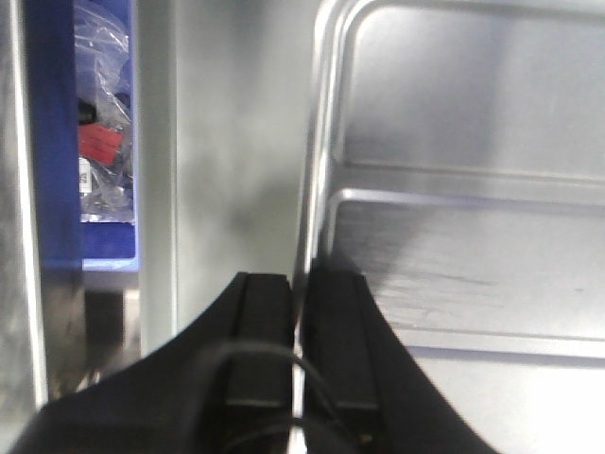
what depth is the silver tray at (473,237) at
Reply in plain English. It's about 125 mm away.
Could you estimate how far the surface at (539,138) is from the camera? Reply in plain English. Close to 117 mm.
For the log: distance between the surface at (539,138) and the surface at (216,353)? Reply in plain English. Estimated: 93 mm.
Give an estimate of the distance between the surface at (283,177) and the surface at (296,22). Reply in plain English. Roughly 43 mm in a straight line.
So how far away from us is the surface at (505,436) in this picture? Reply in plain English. It's about 139 mm away.
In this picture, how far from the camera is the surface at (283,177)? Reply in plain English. Close to 138 mm.
